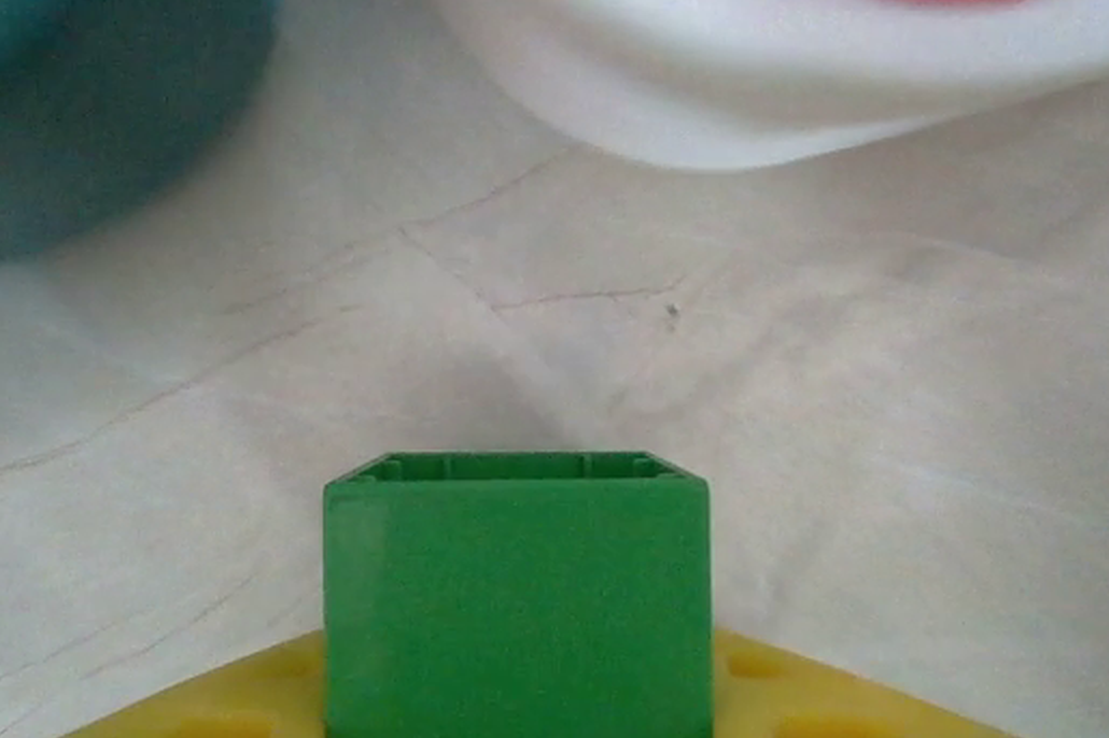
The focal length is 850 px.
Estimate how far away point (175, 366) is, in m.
0.12
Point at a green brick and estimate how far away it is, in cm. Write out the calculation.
Position in the image: (517, 601)
Edges: (328, 662), (711, 662)
Size in pixels = 711 − 328 = 383 px
Real size ≈ 3.1 cm
Depth = focal length × real size ÷ size in pixels = 850 × 3.1 ÷ 383 = 6.9 cm
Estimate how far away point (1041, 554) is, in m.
0.12
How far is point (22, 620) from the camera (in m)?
0.12
